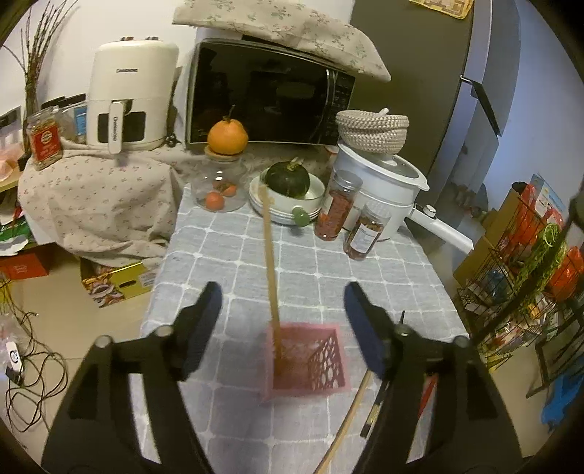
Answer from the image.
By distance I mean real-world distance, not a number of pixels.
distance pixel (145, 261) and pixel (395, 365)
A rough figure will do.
The straight-line distance between pixel (145, 261) and pixel (395, 365) is 63 centimetres.
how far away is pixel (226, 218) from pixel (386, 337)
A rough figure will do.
The distance separating pixel (386, 337) and pixel (226, 218) is roughly 42 centimetres.
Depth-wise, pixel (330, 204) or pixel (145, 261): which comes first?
Comparing how far pixel (330, 204) and pixel (145, 261) are from the camera, the nearer is pixel (330, 204).
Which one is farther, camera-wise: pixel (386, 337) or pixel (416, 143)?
Seen from the camera, of pixel (386, 337) and pixel (416, 143) the further one is pixel (416, 143).
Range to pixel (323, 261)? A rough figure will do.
Pixel (323, 261) is at a depth of 43 centimetres.
